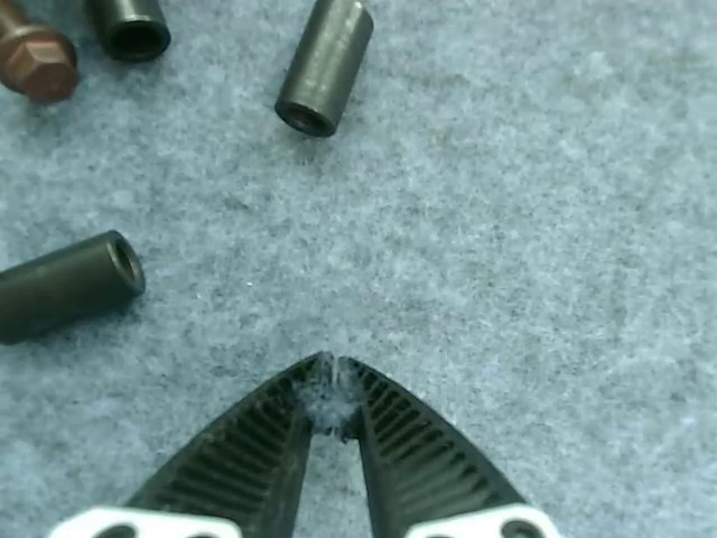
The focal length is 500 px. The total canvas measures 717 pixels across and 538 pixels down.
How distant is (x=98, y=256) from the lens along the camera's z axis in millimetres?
123

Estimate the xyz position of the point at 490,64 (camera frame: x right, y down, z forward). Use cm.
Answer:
(3.6, -6.1, 15.2)

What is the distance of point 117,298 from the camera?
12.5 centimetres

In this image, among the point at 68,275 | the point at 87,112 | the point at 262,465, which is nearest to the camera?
the point at 262,465

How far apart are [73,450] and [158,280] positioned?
4.7 cm

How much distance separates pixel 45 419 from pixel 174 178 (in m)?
0.07

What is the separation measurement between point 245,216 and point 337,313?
0.04 m

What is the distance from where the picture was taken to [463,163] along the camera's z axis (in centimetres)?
14.7

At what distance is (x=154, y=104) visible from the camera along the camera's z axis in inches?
5.66

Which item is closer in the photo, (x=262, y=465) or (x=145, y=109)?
(x=262, y=465)

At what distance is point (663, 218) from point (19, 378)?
18.3cm

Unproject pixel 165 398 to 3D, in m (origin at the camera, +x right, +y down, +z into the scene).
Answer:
(-0.053, 0.034, 0.132)

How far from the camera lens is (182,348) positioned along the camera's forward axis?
0.13 metres

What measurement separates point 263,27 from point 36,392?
0.12 meters

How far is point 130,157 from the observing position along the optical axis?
14.1cm

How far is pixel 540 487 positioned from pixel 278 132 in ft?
0.40

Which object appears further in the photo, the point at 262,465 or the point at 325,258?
the point at 325,258

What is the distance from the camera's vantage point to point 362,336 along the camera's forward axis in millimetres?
137

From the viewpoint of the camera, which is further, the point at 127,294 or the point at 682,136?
the point at 682,136

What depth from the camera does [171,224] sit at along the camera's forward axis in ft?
0.46

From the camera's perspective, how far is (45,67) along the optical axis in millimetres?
129

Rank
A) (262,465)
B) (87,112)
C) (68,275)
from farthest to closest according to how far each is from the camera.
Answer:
(87,112)
(68,275)
(262,465)

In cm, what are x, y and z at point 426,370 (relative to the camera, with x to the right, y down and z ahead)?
(1.5, 2.8, 13.8)
